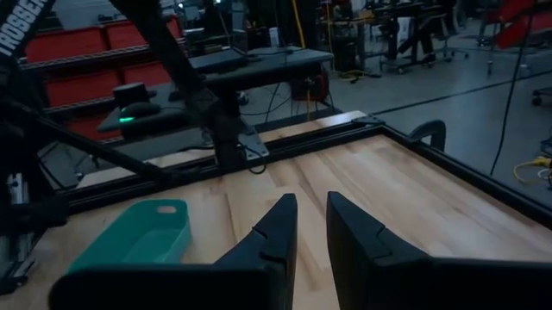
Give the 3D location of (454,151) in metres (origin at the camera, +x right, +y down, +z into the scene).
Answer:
(1.348, -0.033, 2.128)

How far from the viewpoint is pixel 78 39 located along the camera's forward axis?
205.1 cm

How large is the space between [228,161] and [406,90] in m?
3.566

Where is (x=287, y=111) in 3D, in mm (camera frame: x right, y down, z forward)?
(110, -546, 3422)

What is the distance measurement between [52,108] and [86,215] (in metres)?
2.193

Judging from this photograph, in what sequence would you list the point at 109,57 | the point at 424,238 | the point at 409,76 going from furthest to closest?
the point at 409,76
the point at 109,57
the point at 424,238

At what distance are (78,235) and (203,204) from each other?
8.59 inches

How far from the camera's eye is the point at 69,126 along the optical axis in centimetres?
220.7

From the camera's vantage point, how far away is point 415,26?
424.6cm

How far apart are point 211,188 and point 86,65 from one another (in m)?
2.214

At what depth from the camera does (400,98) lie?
10.999ft

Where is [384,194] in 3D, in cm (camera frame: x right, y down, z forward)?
(17.6, 6.3, 46.6)

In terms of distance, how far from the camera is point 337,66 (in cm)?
477.1

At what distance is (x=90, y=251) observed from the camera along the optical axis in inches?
14.03

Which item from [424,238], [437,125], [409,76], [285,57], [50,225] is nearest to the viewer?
[424,238]

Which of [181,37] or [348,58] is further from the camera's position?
[348,58]

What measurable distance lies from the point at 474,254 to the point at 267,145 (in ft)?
1.453

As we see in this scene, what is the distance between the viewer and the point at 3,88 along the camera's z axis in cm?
34.8

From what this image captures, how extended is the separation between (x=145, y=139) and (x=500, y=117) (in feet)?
9.782

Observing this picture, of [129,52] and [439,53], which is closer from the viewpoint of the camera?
[129,52]

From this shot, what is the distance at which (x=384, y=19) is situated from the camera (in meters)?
4.478

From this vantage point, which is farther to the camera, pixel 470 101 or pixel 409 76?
pixel 409 76

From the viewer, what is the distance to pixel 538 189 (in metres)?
1.626
